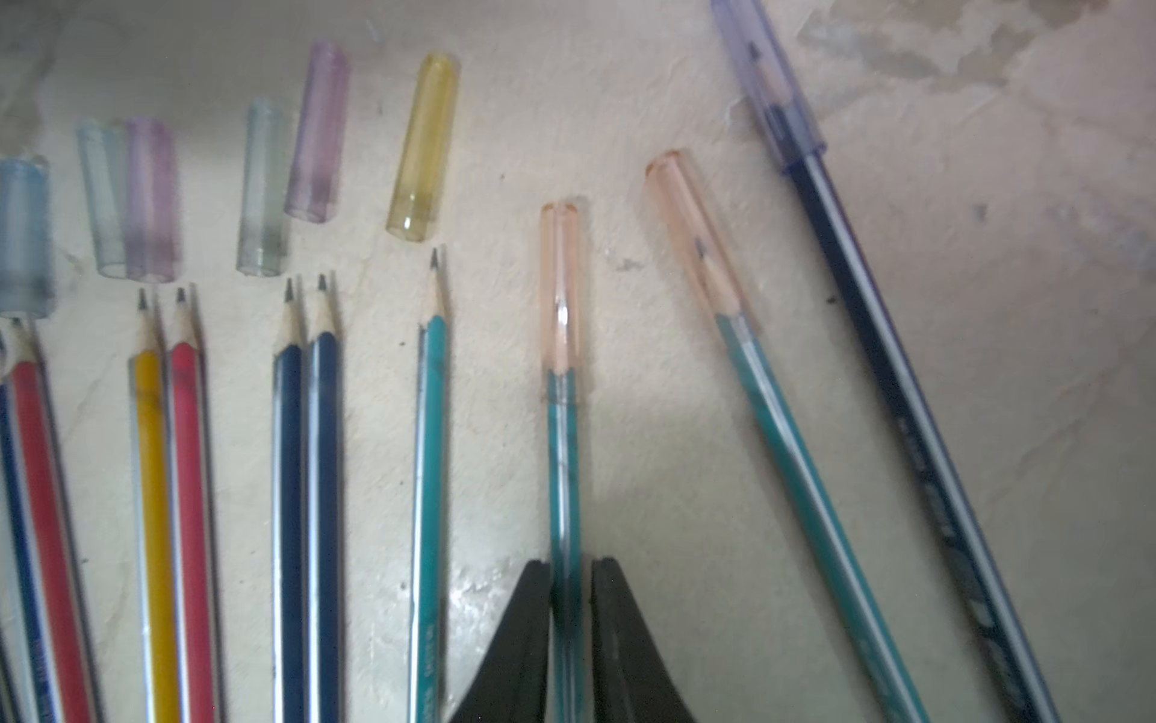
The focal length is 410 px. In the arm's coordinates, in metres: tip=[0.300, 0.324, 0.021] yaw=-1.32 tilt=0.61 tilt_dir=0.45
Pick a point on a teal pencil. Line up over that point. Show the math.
Teal pencil: pixel (431, 332)
Going straight down, the gripper lands at: (575, 585)
Offset right in the image ≈ -0.038 m
Offset up in the image ≈ 0.057 m
Image right, in the arm's axes = (cos(yaw), sin(yaw)) = (cos(-1.32), sin(-1.32)) = (0.248, -0.969)
Image up, in the arm's axes = (-sin(yaw), cos(yaw)) = (0.969, 0.248)
Move = offset right × image right + offset up × image up = -0.038 × (0.248, -0.969) + 0.057 × (0.969, 0.248) = (0.046, 0.051) m
New position = tip + move = (0.300, 0.324) + (0.046, 0.051) = (0.346, 0.375) m
Distance to move = √(0.046² + 0.051²) = 0.069 m
Already lined up (within 0.02 m)? 0.069 ≥ 0.02, so no
